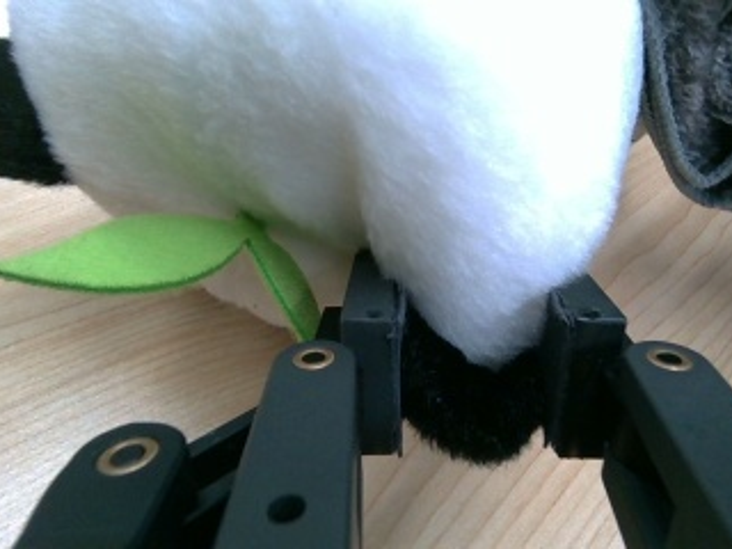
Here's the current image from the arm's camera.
Let me know the depth of pixel (309, 229). Answer in centimeters. No need to be exact.
10 cm
Between pixel (147, 518) and pixel (557, 275), which is nearer the lens?
pixel (147, 518)
how much deeper in the frame is pixel (58, 303) than pixel (529, 94)
Answer in centimeters. No need to be exact.
7 cm
Say the depth of pixel (113, 524). Answer in centimeters. No need to be exact.
5 cm
please estimate depth for pixel (492, 152)
Answer in centimeters. No need to be exact.
8 cm
